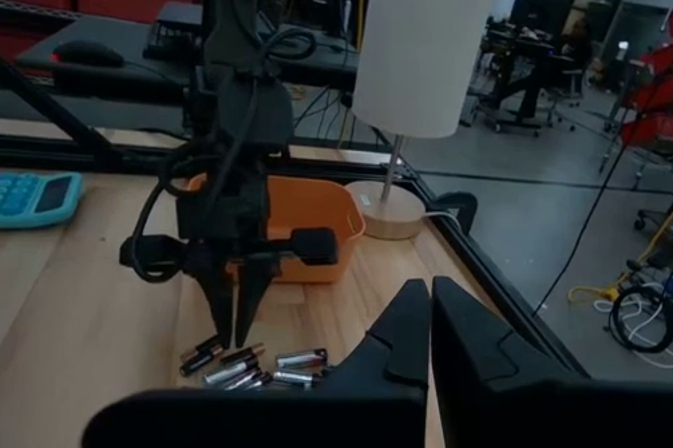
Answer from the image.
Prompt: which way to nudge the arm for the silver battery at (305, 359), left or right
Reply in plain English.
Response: To line up with the silver battery at (305, 359), the gripper must shift left.

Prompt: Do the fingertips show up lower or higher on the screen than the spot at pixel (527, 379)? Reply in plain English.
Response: The fingertips are higher in the photo.

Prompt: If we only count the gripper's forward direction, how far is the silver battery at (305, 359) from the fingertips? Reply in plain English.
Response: Measured along the approach axis, the fingertips are short of the silver battery at (305, 359) by 252 millimeters.

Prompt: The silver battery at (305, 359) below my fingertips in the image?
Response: Yes.

